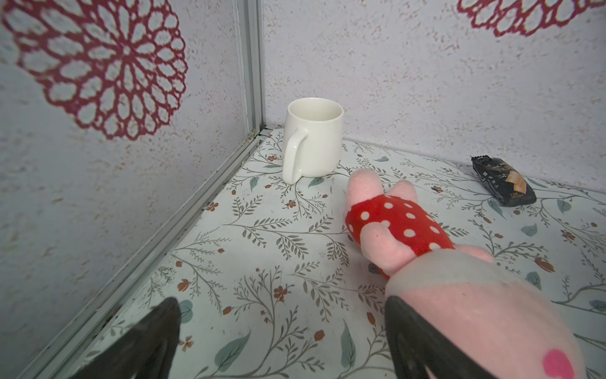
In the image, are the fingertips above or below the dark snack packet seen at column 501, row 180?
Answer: below
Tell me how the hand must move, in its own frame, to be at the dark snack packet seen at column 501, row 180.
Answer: 29.3 cm right / 3.4 cm down / 20.1 cm forward
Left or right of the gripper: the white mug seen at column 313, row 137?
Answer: right
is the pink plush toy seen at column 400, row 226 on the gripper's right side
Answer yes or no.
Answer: yes
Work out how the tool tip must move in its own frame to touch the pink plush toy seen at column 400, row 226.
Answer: 9.5 cm right / 2.1 cm down / 8.5 cm forward
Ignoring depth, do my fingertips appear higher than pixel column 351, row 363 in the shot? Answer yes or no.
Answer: yes
